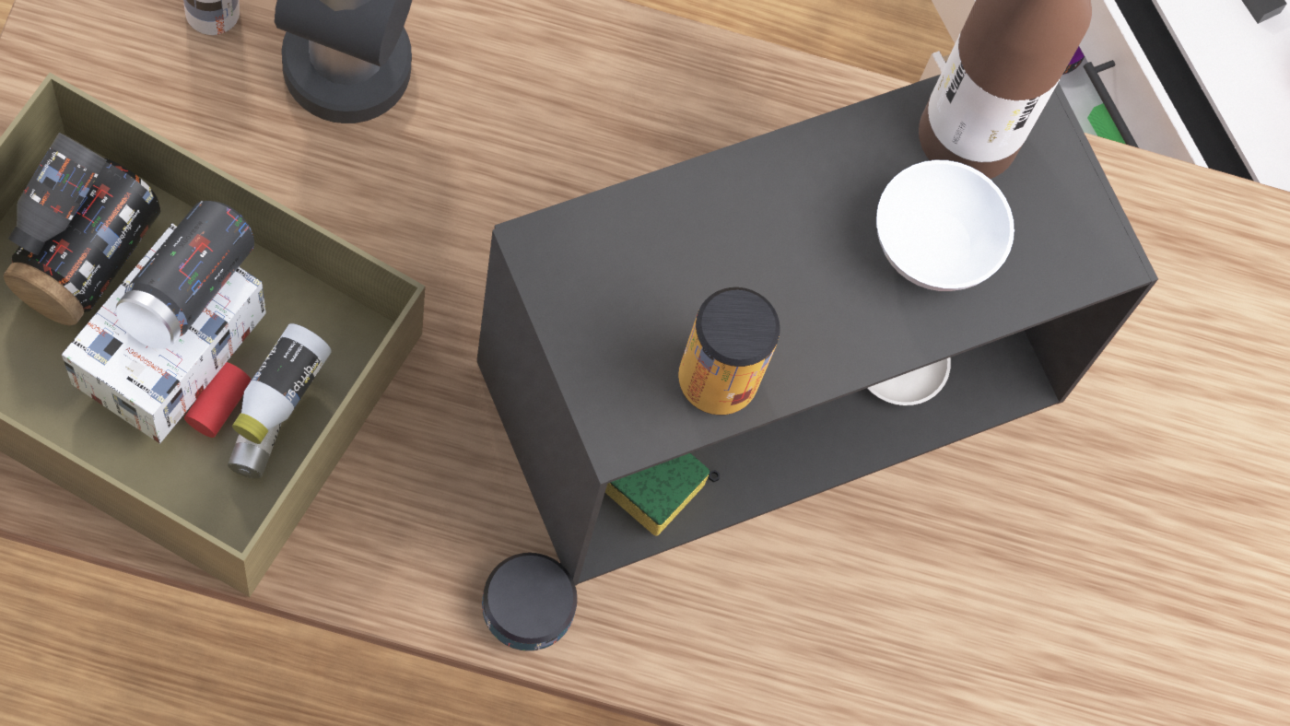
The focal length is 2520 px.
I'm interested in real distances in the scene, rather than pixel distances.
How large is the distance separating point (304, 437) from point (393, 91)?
13.89 inches

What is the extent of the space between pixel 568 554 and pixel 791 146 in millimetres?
424

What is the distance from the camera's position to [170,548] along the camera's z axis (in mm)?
2275

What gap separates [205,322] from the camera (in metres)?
2.257

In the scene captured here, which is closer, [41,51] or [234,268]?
[234,268]

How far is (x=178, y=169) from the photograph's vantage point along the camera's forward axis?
2.332 m

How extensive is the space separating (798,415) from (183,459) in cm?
57.4

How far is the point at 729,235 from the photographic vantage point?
2.110 meters

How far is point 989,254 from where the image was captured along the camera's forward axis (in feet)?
6.914

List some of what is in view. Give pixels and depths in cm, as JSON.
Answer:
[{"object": "bowl", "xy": [944, 226], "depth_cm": 213.0}, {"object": "cylinder", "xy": [217, 400], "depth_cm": 230.2}]

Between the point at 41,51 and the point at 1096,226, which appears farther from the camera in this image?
the point at 41,51

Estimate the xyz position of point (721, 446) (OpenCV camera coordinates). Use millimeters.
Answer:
(72, 78, 2369)

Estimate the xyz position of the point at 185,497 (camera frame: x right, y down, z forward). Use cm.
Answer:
(-41.9, 12.3, 230.1)

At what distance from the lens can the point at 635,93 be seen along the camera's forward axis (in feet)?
8.188

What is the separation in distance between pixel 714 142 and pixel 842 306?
1.424 feet

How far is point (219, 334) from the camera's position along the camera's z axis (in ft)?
7.409

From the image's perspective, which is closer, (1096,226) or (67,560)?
(1096,226)

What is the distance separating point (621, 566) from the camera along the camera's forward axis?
2317mm
